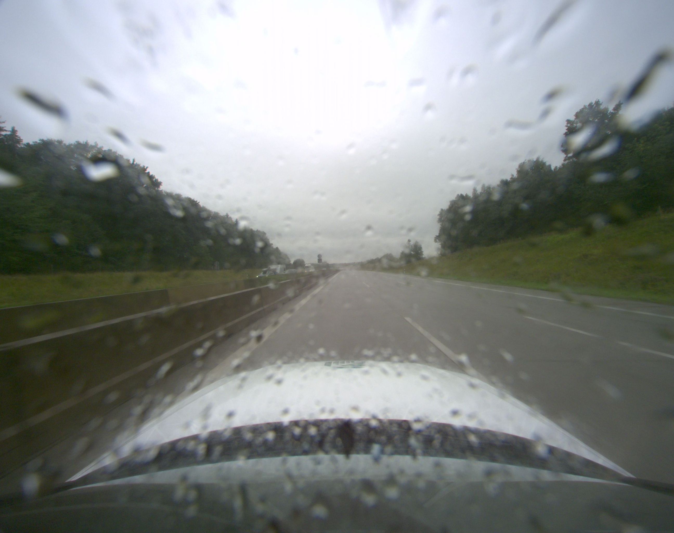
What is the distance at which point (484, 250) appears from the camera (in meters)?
40.0

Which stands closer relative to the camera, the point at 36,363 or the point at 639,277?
the point at 36,363

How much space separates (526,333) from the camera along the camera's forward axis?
5639 mm

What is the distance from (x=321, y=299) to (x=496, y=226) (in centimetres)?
5011

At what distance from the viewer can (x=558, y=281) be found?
18508 millimetres

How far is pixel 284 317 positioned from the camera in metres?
7.77

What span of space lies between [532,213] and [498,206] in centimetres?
751

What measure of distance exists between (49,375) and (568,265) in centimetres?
2752

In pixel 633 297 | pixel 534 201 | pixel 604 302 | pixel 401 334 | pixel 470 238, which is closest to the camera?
pixel 401 334

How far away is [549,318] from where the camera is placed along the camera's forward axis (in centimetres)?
702

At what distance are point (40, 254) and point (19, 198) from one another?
703 cm

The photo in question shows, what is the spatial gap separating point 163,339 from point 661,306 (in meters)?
14.5

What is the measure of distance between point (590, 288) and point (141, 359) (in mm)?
18381

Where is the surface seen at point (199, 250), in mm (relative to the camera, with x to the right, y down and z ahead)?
(-37970, -3910, 67350)

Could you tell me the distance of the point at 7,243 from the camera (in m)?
27.7

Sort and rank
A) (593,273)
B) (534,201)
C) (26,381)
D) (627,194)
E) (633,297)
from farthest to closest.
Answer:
1. (534,201)
2. (627,194)
3. (593,273)
4. (633,297)
5. (26,381)

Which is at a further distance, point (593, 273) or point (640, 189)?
point (640, 189)

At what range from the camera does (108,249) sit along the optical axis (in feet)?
136

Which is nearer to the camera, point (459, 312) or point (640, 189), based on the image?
point (459, 312)

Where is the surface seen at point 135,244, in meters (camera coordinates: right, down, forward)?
(-40.17, -3.88, 49.12)

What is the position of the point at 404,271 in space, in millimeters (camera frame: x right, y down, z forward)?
(13291, 1267, 53183)

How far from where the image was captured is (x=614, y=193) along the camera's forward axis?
30158 mm

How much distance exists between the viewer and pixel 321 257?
1723 inches
